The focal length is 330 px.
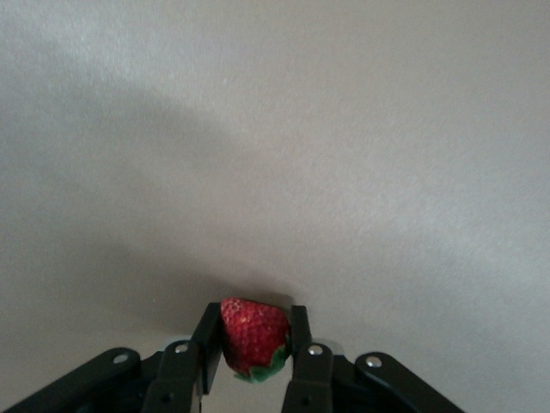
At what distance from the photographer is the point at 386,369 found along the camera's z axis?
0.105 meters

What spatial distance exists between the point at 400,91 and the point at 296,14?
0.058 metres

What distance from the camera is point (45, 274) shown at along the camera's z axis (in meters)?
0.149

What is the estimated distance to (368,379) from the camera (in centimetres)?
10.3

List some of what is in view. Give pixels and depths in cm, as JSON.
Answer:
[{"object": "strawberry", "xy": [252, 337], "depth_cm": 13.5}]

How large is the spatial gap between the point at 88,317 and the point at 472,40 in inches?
8.59

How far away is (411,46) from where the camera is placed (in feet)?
0.490

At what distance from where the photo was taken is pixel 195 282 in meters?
0.155

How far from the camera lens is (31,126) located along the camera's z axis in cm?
14.2

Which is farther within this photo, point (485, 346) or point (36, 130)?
point (485, 346)

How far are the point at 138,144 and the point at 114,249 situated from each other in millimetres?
49

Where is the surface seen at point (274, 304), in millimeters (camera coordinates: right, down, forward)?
(-2, 45, 159)

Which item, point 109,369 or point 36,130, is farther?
point 36,130

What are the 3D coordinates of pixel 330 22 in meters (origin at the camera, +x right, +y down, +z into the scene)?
(0.023, -0.082, 0.146)

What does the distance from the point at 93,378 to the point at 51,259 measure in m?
0.073

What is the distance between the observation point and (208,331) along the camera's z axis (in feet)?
0.437

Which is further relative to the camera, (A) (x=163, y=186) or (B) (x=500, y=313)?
(B) (x=500, y=313)

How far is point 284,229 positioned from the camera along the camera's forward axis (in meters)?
0.155
